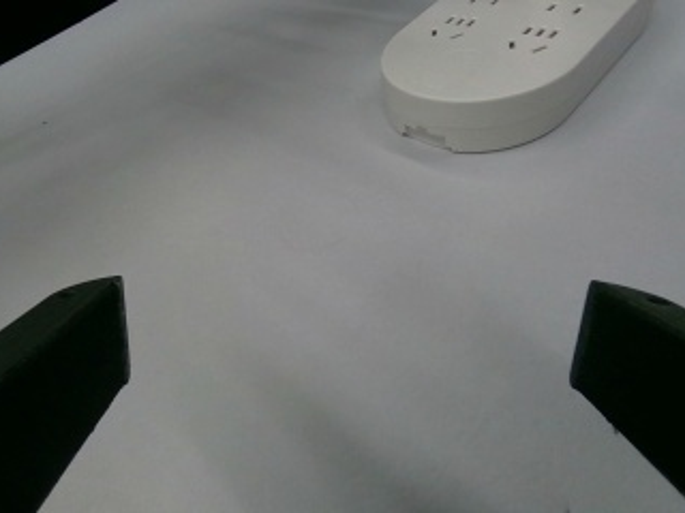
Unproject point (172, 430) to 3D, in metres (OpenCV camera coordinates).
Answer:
(-0.065, 0.067, 0.173)

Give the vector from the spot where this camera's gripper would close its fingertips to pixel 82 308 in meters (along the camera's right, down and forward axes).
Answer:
(-0.043, 0.002, -0.038)

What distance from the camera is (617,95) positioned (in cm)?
24.1

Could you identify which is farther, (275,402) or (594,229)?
(594,229)

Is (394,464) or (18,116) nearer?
(394,464)

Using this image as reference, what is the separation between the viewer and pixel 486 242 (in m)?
0.200

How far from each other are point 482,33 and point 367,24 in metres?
0.126

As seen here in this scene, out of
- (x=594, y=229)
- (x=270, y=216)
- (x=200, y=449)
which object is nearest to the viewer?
(x=200, y=449)

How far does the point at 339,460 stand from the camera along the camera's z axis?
156mm

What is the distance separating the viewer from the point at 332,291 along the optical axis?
20.0cm

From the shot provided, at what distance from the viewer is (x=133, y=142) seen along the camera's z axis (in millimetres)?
312

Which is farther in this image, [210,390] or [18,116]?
[18,116]

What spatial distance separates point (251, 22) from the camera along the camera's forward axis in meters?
0.396

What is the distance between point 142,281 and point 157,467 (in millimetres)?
95

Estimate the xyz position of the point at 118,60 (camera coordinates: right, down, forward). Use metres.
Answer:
(-0.206, -0.181, 0.410)

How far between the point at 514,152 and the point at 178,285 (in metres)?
0.173

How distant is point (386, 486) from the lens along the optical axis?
14.8cm

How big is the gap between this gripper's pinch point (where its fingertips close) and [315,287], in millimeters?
91

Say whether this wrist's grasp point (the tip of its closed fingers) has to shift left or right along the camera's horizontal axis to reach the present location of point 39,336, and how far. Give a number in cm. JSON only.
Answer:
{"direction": "left", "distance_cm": 4.4}

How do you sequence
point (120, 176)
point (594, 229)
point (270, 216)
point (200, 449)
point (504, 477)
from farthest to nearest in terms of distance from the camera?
point (120, 176) → point (270, 216) → point (594, 229) → point (200, 449) → point (504, 477)

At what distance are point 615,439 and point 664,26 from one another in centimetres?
23.7

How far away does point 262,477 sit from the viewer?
0.156 metres

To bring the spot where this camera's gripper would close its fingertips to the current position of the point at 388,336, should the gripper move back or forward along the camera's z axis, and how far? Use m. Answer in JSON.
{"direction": "forward", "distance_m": 0.069}

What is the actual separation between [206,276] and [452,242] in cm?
11.4

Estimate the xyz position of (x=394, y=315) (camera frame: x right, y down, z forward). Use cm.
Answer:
(2.0, 2.3, 18.7)

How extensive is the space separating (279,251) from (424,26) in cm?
15.3

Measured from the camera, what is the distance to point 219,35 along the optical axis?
395 millimetres
